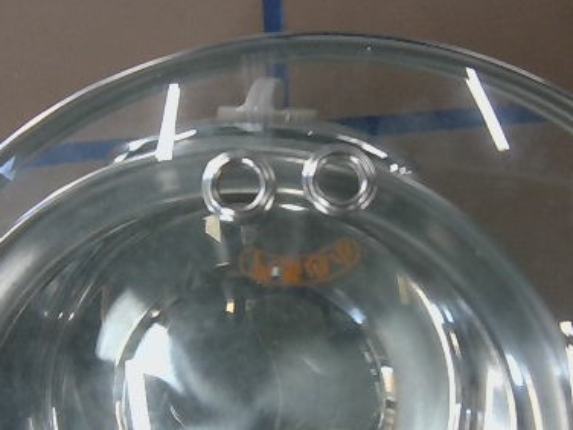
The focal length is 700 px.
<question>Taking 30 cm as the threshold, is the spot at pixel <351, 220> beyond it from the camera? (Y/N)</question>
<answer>N.</answer>
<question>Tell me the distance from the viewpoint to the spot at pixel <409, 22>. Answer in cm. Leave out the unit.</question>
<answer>33.8</answer>
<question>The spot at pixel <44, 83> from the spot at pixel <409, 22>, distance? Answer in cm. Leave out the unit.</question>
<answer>17.5</answer>
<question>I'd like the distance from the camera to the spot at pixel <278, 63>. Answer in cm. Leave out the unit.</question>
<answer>21.9</answer>
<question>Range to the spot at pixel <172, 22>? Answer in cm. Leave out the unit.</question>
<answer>33.8</answer>
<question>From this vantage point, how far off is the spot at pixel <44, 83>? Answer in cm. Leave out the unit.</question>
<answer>34.1</answer>
